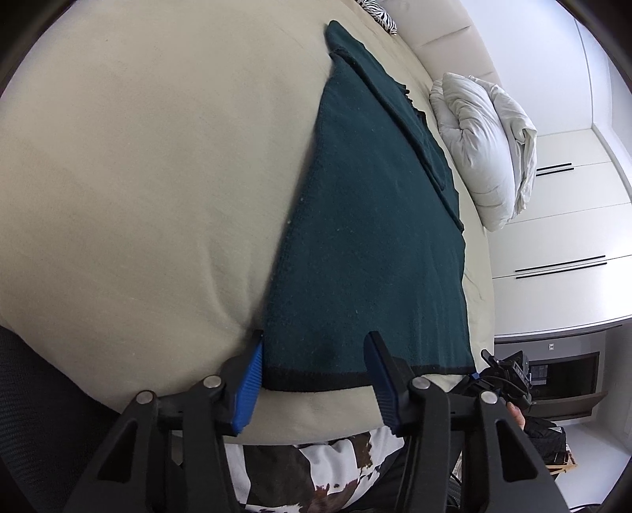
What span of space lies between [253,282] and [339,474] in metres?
0.25

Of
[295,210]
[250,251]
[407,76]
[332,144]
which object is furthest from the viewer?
[407,76]

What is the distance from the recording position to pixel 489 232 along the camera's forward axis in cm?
173.9

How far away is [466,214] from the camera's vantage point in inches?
25.90

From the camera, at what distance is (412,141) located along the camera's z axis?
1.017 feet

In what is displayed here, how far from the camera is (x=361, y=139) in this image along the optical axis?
0.21 meters

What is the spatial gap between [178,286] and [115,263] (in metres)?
0.03

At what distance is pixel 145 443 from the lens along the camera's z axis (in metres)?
0.04

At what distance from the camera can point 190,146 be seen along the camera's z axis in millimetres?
101

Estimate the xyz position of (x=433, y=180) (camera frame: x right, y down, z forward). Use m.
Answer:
(0.201, -0.153, 0.359)

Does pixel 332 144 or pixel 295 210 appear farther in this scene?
pixel 332 144

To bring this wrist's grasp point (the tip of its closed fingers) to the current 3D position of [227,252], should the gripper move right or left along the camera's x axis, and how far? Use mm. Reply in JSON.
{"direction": "left", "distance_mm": 42}

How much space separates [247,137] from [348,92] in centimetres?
16.2

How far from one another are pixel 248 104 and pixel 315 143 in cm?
6.0

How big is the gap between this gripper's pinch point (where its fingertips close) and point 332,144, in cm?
14.3

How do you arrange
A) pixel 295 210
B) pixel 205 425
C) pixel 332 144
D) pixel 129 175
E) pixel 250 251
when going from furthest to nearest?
pixel 332 144 → pixel 295 210 → pixel 250 251 → pixel 129 175 → pixel 205 425

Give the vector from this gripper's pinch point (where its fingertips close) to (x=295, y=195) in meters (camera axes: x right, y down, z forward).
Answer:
(-0.012, -0.082, 0.017)

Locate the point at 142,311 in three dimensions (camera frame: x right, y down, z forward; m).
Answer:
(-0.070, 0.017, 0.079)

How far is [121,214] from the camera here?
0.250ft

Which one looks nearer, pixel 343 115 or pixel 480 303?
pixel 343 115

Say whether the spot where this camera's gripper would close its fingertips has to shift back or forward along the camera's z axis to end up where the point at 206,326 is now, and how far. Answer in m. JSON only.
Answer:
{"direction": "back", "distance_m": 0.032}

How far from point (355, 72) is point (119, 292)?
1.103 ft

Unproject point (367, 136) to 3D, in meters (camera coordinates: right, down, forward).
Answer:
(0.054, -0.137, 0.217)

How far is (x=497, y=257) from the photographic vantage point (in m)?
1.65

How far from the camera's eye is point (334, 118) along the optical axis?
0.603ft

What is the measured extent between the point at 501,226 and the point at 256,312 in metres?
1.24

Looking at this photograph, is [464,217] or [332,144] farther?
[464,217]
